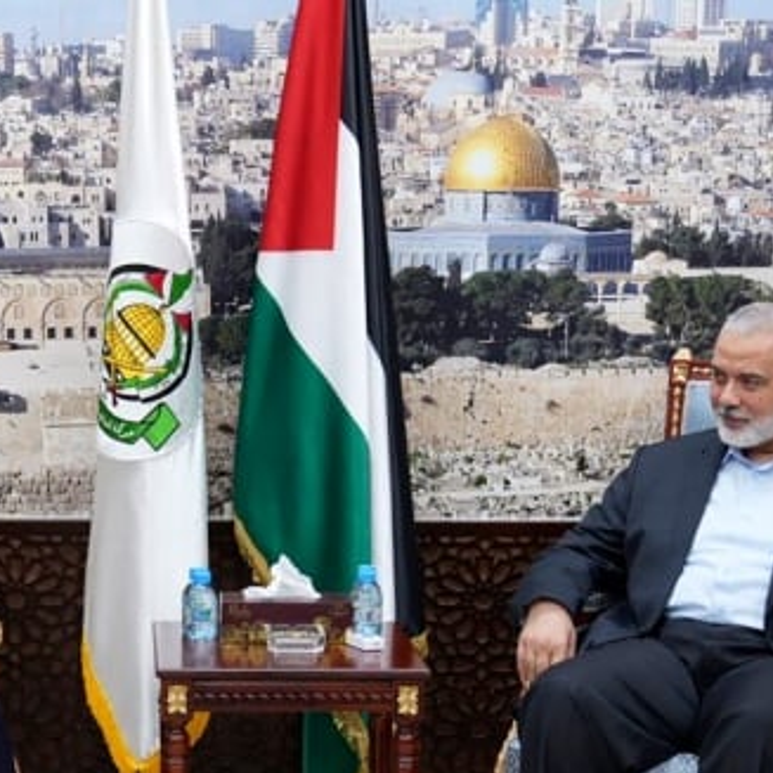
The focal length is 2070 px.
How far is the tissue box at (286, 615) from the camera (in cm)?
371.7
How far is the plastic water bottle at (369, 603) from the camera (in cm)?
369.7
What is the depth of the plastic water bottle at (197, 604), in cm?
371.9
